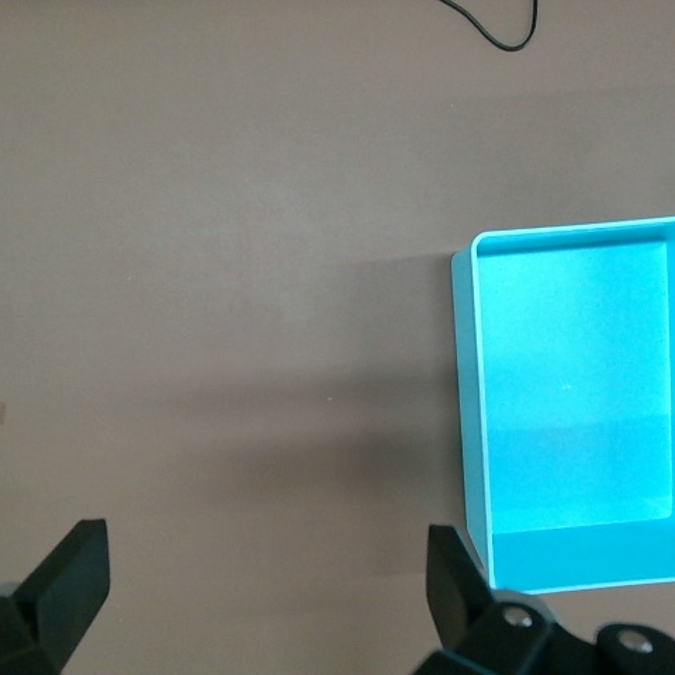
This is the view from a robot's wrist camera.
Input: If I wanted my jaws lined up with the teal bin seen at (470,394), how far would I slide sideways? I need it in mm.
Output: Right: 165 mm
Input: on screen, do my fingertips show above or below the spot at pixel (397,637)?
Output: Above
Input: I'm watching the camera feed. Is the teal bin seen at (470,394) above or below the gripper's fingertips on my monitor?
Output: Above
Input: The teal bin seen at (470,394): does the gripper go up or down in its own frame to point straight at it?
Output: Down
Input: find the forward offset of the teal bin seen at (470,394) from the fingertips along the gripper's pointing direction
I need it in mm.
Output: 340 mm
